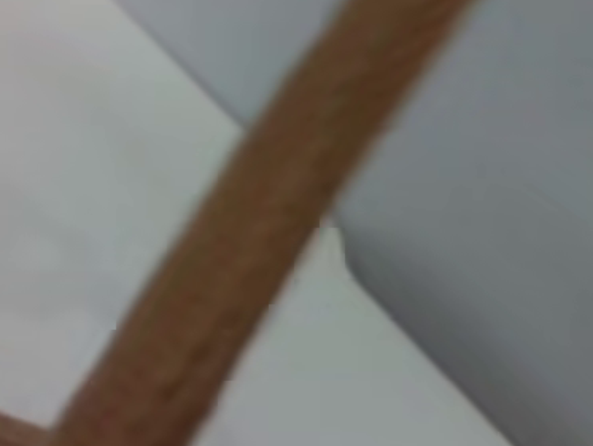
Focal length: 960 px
Q: Could you check which is nearer to the camera, the point at [91, 43] or the point at [240, 413]? Answer in a sentence.
A: The nearer to the camera, of the point at [91, 43] and the point at [240, 413], is the point at [240, 413].
Q: Could you check which is nearer to the camera, the point at [231, 426] or the point at [345, 277]? Answer in a sentence.
A: The nearer to the camera, of the point at [231, 426] and the point at [345, 277], is the point at [231, 426].
Q: Could you check which is nearer to the camera, the point at [304, 422] or the point at [120, 180]? Answer in a sentence.
A: The nearer to the camera, of the point at [304, 422] and the point at [120, 180], is the point at [304, 422].
Q: At what distance from the camera does the point at [45, 309] appear? Give it in cm. Roughly is fine. Answer in a sentence.
A: The point at [45, 309] appears at a camera distance of 38 cm.
Q: What's the straight distance from the point at [240, 413] over to the point at [345, 277]? Give it in cm. Roughly is fine. Answer in a sentence.
A: The point at [240, 413] and the point at [345, 277] are 14 cm apart.
Q: Work out how far the point at [45, 309] is from the point at [120, 180]. Give it in cm. Roughly is fine. Answer in a sentence.
A: Measured point to point, the point at [45, 309] and the point at [120, 180] are 12 cm apart.
Q: Now find how far the point at [91, 43] is from the point at [304, 422]. Give it in cm. Roughly is fine. Answer in a sentence.
A: From the point at [304, 422] to the point at [91, 43] it is 35 cm.
